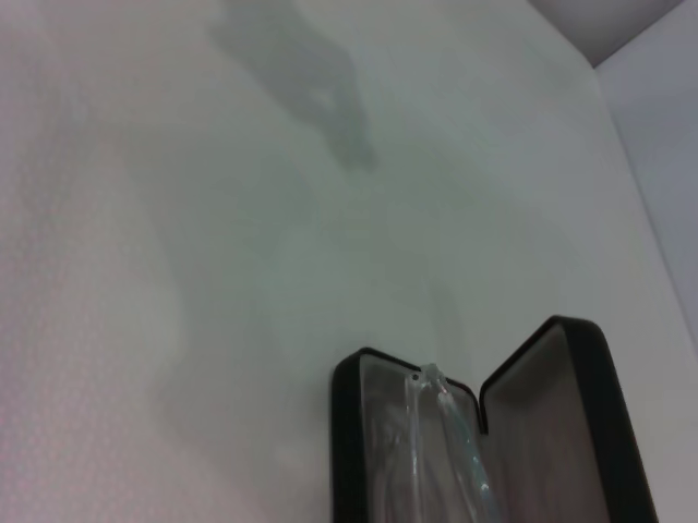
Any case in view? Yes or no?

Yes

